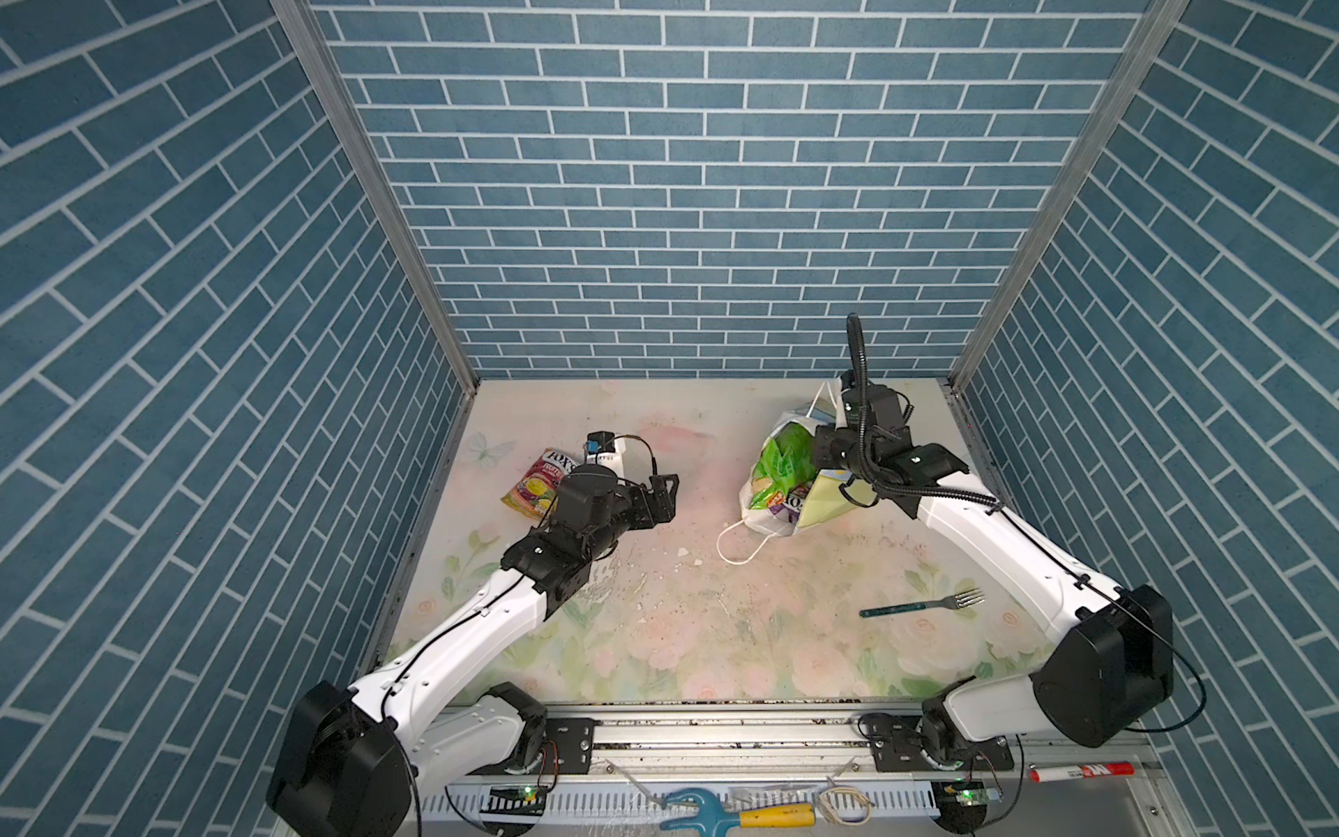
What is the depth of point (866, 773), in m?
0.734
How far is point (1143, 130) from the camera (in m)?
0.773
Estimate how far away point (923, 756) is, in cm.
73.7
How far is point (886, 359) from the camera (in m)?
1.234
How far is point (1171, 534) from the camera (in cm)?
71.3
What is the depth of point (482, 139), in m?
0.864
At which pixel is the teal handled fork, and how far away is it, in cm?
(960, 600), 88.1 cm
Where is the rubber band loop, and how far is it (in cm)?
(842, 787), 71.6 cm
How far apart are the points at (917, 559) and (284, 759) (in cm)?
91.6
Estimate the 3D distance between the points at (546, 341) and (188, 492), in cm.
71.7
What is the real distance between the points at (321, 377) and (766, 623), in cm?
81.1
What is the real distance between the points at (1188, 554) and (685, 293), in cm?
91.8
